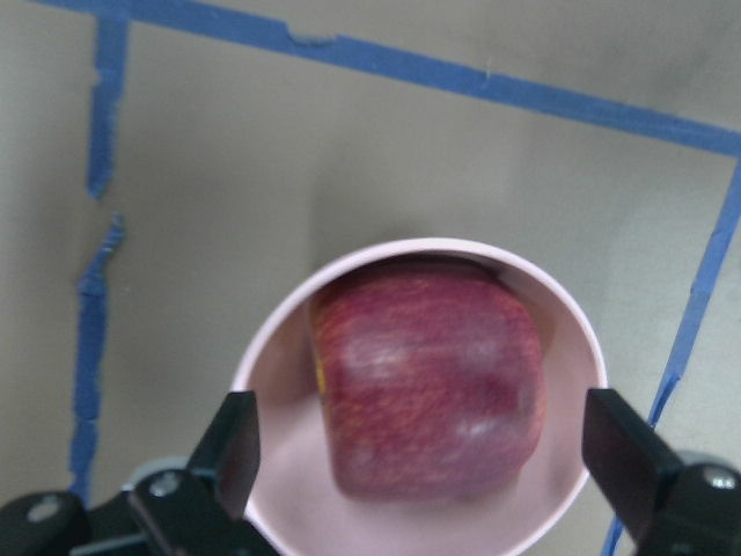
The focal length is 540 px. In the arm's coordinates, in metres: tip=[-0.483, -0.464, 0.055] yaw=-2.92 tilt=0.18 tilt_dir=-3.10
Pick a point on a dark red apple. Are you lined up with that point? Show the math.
Dark red apple: pixel (428, 395)
Spot straight below the gripper: (418, 407)
Gap right in the image ≈ 0.002 m
Gap up in the image ≈ 0.006 m
Image right, in the arm's axes = (cos(yaw), sin(yaw)) = (cos(-2.92), sin(-2.92)) = (-0.976, -0.220)
Image up, in the arm's axes = (-sin(yaw), cos(yaw)) = (0.220, -0.976)
Move = gap right × image right + gap up × image up = 0.002 × (-0.976, -0.220) + 0.006 × (0.220, -0.976) = (-0.001, -0.006) m
New position = tip + move = (-0.483, -0.464) + (-0.001, -0.006) = (-0.484, -0.470) m
Distance to move = √((-0.001)² + (-0.006)²) = 0.006 m
Lined up (within 0.02 m)? 0.006 < 0.02, so yes
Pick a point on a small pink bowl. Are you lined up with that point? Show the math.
Small pink bowl: pixel (279, 349)
Spot straight below the gripper: (418, 407)
Gap right in the image ≈ -0.040 m
Gap up in the image ≈ 0.012 m
Image right, in the arm's axes = (cos(yaw), sin(yaw)) = (cos(-2.92), sin(-2.92)) = (-0.976, -0.220)
Image up, in the arm's axes = (-sin(yaw), cos(yaw)) = (0.220, -0.976)
Move = gap right × image right + gap up × image up = -0.040 × (-0.976, -0.220) + 0.012 × (0.220, -0.976) = (0.042, -0.003) m
New position = tip + move = (-0.483, -0.464) + (0.042, -0.003) = (-0.441, -0.467) m
Distance to move = √(0.042² + (-0.003)²) = 0.042 m
Lined up (within 0.02 m)? 0.042 ≥ 0.02, so no
